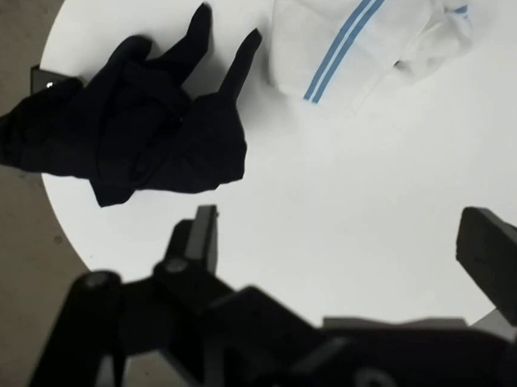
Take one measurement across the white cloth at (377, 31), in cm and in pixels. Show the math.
Real size ≈ 27.0 cm
Endpoints: (272, 31), (471, 31)
Size in the image = 471 − 272 = 199 px
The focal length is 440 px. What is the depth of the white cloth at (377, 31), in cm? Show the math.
Depth = focal length × real size / size in the image = 440 × 27.0 / 199 = 59.7 cm
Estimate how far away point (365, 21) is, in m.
0.601
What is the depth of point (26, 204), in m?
1.881
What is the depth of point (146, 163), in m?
0.481
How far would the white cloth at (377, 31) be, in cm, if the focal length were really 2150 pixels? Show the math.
Depth = focal length × real size / size in the image = 2150 × 27.0 / 199 = 291.7 cm
